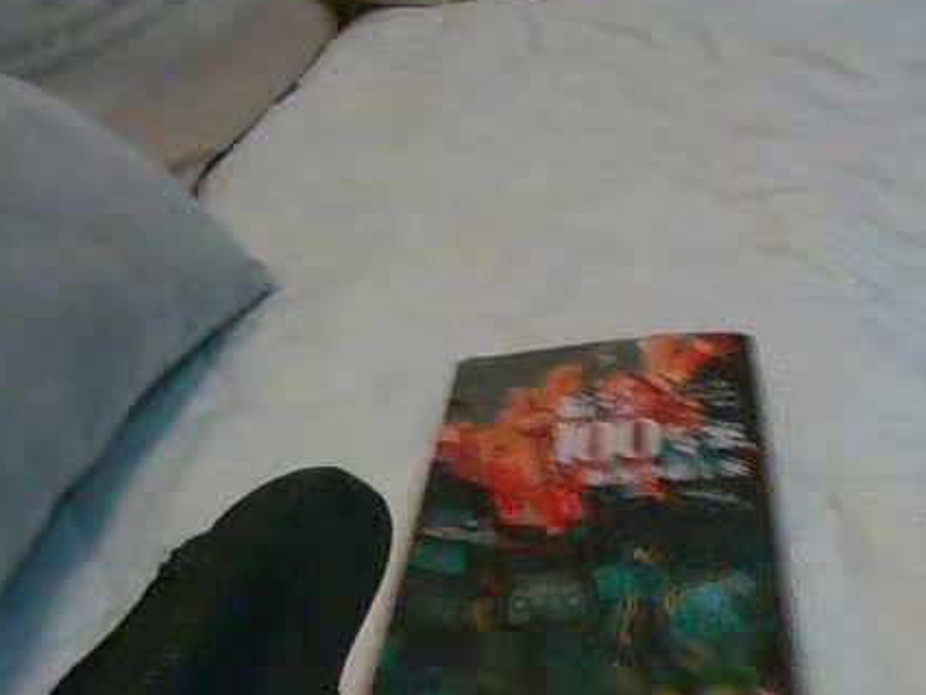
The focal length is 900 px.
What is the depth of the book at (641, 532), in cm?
34.1
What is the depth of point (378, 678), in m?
0.302
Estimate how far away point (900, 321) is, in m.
0.439
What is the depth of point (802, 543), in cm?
33.7
